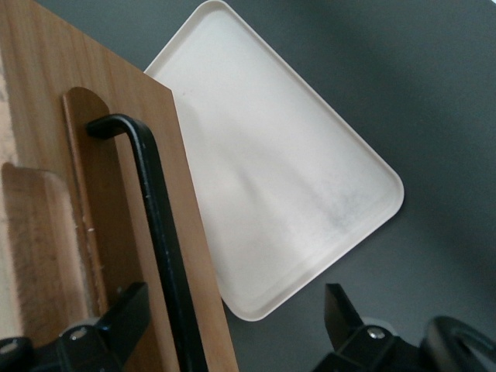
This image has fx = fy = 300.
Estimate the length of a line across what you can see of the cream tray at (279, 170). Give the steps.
Real span ~ 38.9 cm
Edge pixels: (145, 70), (333, 262)
Span in pixels = sqrt((333 - 145)**2 + (262 - 70)**2) = 269 px
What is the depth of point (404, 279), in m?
0.341
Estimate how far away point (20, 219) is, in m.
0.126
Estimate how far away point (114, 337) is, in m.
0.110
